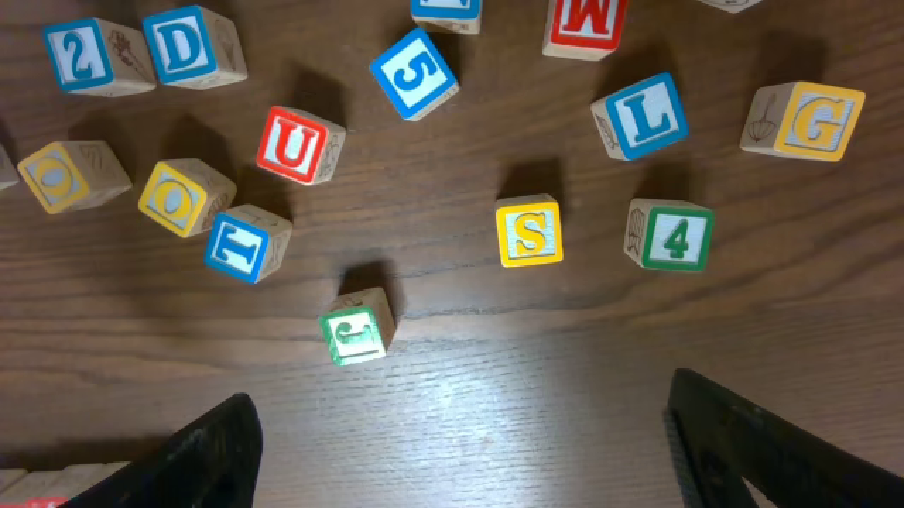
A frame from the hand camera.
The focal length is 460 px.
Prompt: If the image were wrongly displayed as its mirror image, which way would one look from the green-faced cube at <670, 225> to find the yellow cube at <189, 192>, right or left?
Response: right

Prompt: Listing them left to right as the camera sees them, which should I name first, the green-faced cube at <670, 225> or the red-faced cube at <302, 140>?
Response: the red-faced cube

Prompt: Rotating the picture 90 degrees counterclockwise, which would sit farther right, the red-faced cube at <302, 140> or the green-faced cube at <670, 225>?
Response: the green-faced cube

Prompt: Want the yellow cube at <189, 192> farther from the image centre? Push it from which side, right or left?
Response: right

